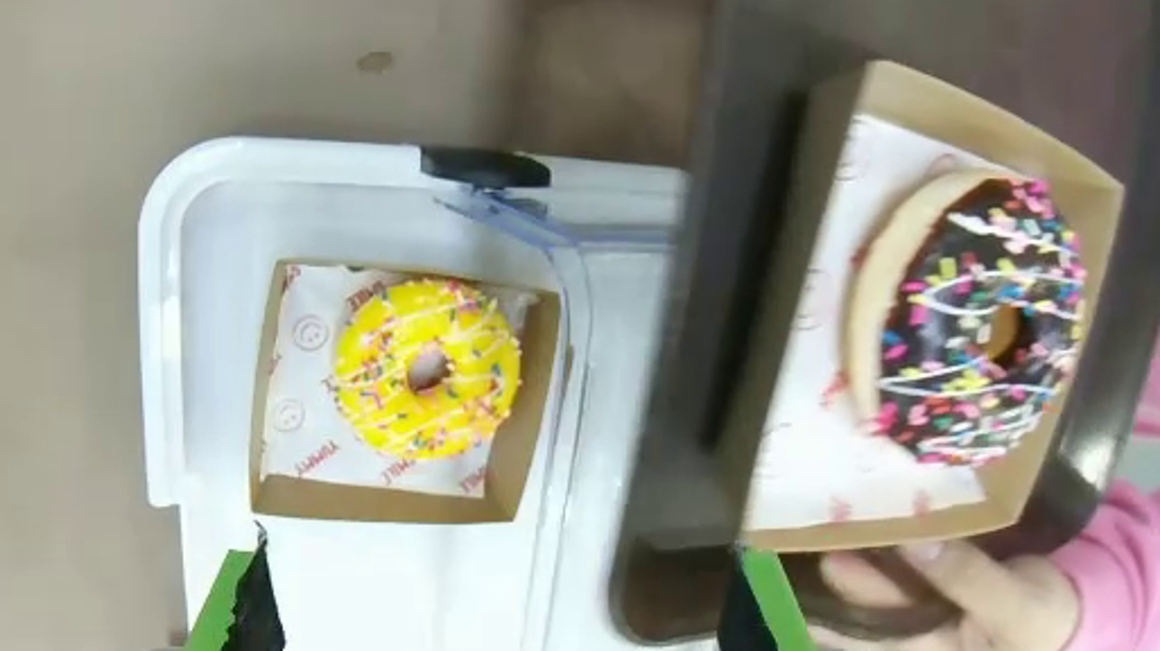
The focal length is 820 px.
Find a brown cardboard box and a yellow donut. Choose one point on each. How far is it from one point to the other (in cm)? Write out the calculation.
Brown cardboard box: pixel (279, 493), depth ~ 40.3 cm
Yellow donut: pixel (428, 356), depth ~ 39.6 cm
Offset in the image plane ~ 10.5 cm
Depth offset = 40.3 - 39.6 = 0.7 cm
Straight-line distance = sqrt(offset in the image plane**2 + depth offset**2) = sqrt(10.5**2 + 0.7**2) = 10.5 cm
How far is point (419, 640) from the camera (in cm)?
47.5
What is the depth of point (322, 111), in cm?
37.5
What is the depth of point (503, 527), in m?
0.47
